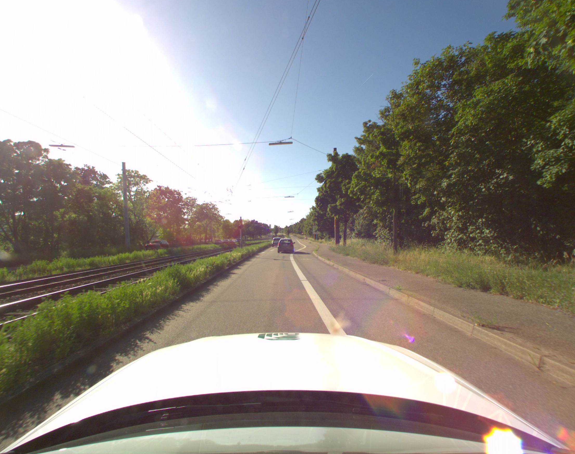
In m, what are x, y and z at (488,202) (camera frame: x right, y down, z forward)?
(8.52, -1.01, 11.30)

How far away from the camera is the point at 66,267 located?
39.8ft

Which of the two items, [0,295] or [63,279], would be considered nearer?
[0,295]

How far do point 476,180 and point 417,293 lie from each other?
9153 mm

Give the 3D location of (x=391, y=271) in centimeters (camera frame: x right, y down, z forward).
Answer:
(411, 176, 1025)

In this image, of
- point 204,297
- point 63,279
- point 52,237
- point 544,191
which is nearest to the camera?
point 204,297

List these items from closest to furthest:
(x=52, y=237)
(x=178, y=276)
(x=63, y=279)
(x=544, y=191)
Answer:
(x=178, y=276) < (x=544, y=191) < (x=63, y=279) < (x=52, y=237)

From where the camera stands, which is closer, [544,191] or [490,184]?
[544,191]

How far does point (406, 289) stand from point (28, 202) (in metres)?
29.6

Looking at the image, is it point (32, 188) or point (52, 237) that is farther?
point (52, 237)

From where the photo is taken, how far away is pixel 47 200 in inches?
870

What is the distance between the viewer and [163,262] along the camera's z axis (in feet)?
54.5

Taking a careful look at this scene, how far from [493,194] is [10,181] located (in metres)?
34.9

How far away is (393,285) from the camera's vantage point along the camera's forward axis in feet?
23.7

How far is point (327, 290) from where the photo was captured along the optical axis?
23.9ft

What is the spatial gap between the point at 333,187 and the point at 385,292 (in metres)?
17.1

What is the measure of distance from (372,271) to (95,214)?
35.3 metres

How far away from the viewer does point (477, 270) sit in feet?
22.8

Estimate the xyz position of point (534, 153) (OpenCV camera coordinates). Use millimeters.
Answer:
(8666, -2528, 9493)

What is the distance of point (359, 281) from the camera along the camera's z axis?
906 cm

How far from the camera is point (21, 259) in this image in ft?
53.0

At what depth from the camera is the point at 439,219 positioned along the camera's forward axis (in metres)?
16.2

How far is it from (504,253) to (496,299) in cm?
917
